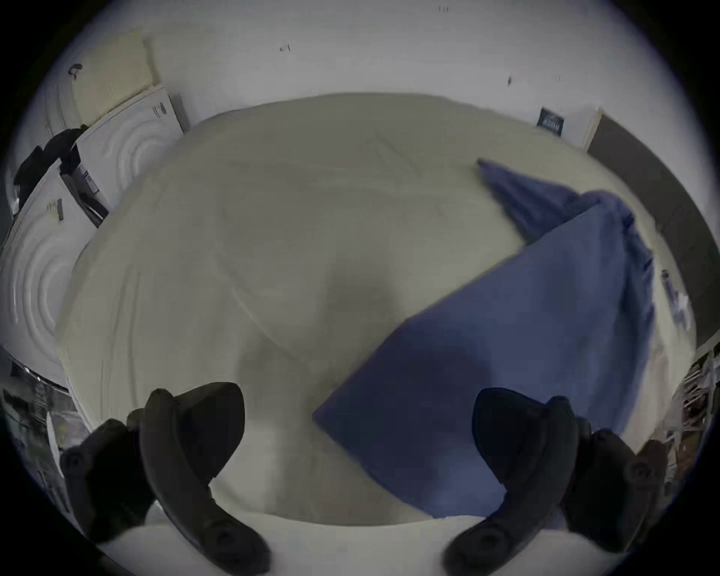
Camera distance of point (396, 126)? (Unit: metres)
around 0.301 metres

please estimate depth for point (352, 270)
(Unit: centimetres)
around 14.6 centimetres

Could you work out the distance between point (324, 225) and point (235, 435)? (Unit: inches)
around 6.1 inches

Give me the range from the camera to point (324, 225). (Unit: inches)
around 6.6 inches

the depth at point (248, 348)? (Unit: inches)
around 4.7 inches

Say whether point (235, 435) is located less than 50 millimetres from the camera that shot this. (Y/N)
N

